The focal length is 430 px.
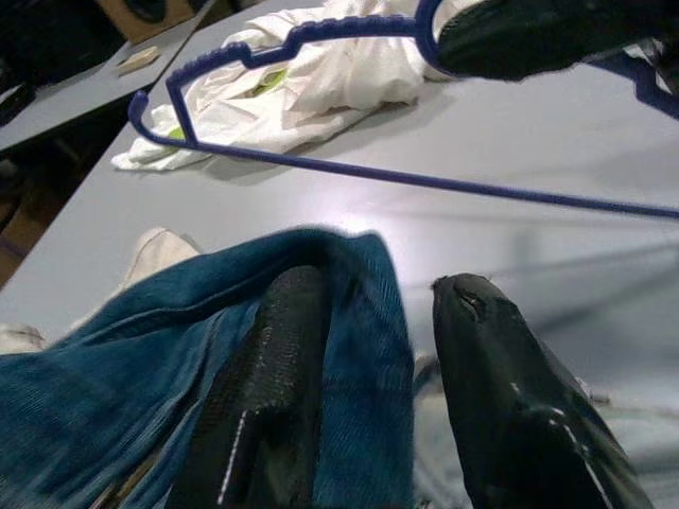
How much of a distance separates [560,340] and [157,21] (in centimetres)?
118.1

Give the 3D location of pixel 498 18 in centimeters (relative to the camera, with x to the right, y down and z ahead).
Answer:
(5.6, -8.6, 15.5)

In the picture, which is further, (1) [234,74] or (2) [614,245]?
(1) [234,74]

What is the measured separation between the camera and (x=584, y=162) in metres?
0.283

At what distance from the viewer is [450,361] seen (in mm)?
83

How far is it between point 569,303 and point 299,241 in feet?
0.580

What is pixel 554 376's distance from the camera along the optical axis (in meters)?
0.063

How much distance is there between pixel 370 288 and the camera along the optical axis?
0.100 metres

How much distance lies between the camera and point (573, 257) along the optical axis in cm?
24.4

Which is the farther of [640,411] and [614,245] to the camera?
[614,245]

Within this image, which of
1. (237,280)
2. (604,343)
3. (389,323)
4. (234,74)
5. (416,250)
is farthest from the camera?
(234,74)

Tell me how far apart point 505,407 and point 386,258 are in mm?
51

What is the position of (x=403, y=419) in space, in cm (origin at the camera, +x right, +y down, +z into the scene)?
(1.4, 3.6, 9.5)

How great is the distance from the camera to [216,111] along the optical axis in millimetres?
487

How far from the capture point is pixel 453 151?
34.6 cm

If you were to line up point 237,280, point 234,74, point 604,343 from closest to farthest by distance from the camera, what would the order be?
1. point 237,280
2. point 604,343
3. point 234,74

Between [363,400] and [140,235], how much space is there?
1.444 ft

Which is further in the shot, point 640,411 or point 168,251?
point 168,251

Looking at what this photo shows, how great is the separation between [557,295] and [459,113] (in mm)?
198

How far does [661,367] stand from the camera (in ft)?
0.632

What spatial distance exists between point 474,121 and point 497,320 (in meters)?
0.318

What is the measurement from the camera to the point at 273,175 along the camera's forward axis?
0.438 m

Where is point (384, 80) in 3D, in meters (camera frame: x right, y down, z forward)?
(0.039, -0.161, 0.395)
